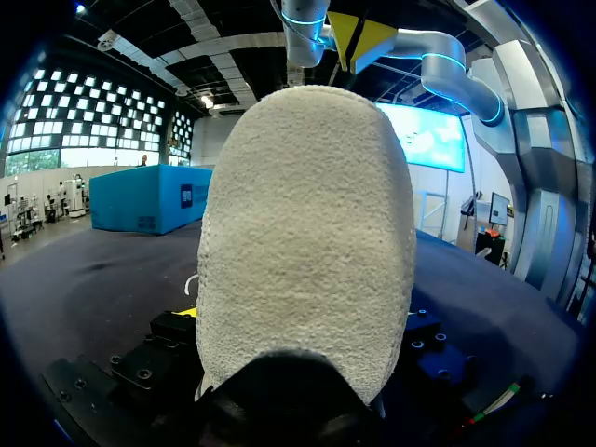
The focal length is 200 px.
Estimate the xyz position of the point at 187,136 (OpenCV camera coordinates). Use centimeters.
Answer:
(-357.4, -300.9, 526.4)

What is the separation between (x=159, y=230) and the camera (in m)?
0.322

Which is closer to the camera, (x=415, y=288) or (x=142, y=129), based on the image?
(x=415, y=288)

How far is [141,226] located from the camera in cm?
31.9

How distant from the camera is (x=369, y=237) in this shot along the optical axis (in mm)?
48

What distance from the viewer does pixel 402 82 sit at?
3.690 meters

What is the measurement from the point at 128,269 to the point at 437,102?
17.773 feet

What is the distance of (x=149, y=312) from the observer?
0.392ft

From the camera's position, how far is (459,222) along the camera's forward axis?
2.195m

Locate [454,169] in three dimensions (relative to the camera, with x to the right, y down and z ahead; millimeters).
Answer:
(1604, -597, 1450)

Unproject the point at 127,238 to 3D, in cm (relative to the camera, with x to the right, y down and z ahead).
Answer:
(-33.6, 2.2, 28.4)

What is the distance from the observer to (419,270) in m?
0.232

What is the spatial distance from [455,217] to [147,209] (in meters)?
3.642

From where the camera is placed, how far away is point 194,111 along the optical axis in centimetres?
520.8

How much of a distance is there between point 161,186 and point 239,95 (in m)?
6.183

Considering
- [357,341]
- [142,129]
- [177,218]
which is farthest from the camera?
[142,129]

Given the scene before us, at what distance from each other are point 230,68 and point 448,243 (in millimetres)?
5194

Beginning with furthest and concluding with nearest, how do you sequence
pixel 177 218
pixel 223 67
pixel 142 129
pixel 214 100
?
1. pixel 214 100
2. pixel 142 129
3. pixel 223 67
4. pixel 177 218

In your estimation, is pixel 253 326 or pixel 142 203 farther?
pixel 142 203

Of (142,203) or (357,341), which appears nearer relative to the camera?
(357,341)

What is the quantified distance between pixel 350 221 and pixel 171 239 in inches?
13.99

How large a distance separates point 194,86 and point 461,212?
269.15 inches

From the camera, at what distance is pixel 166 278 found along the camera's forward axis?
0.581 feet
